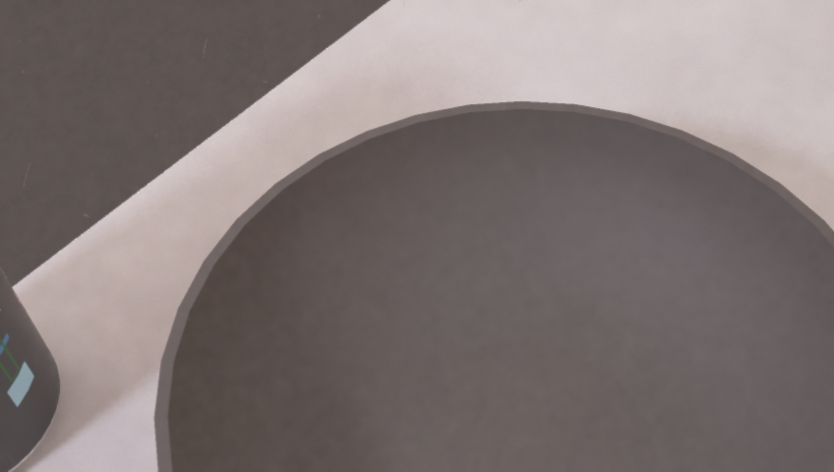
<question>In this image, which is closer: the surface at (452, 2) or the surface at (621, 415)?</question>
<answer>The surface at (621, 415)</answer>
<question>Depth to the surface at (390, 442), please.</question>
<answer>27.1 cm</answer>
<question>Is it more than 15 cm from the camera to the surface at (114, 447)?</question>
<answer>Yes</answer>
